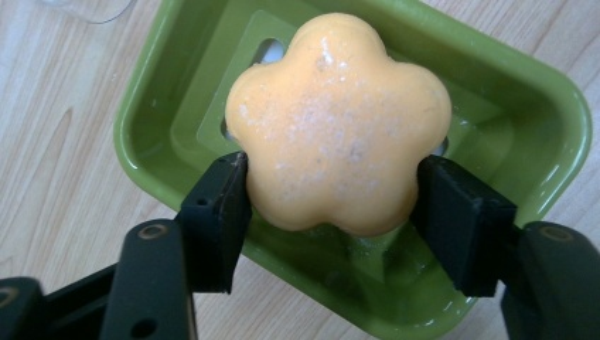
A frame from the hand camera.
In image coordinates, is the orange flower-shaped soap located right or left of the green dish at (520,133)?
Left.
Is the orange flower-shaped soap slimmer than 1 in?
No.
